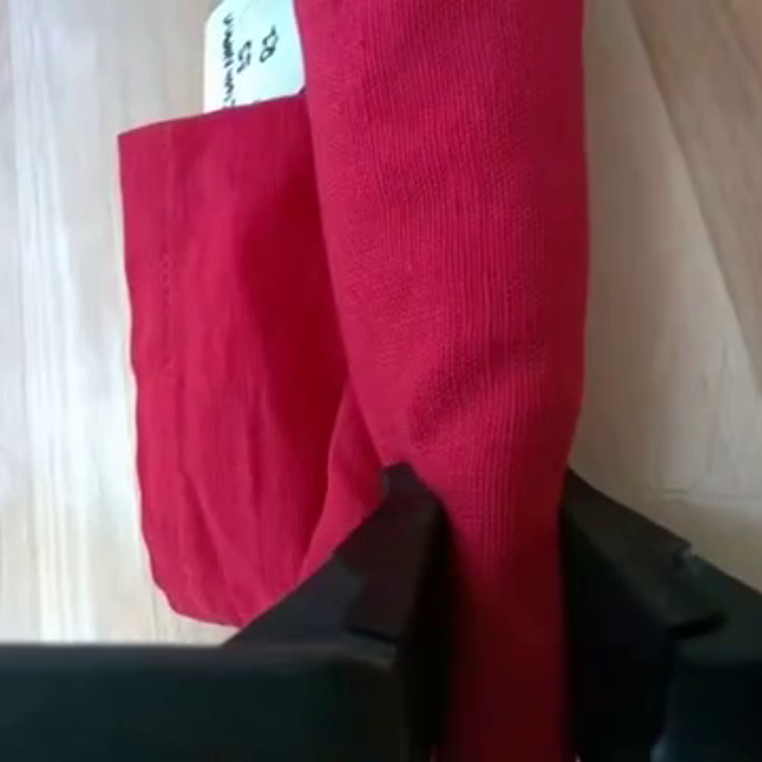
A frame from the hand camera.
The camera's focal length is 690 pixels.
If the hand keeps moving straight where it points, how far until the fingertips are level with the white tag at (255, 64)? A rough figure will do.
about 0.07 m
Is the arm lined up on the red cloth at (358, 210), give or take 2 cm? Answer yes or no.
no
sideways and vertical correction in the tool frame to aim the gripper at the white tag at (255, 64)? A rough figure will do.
0.05 m left / 0.07 m up
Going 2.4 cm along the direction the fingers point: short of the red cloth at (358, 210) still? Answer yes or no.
no
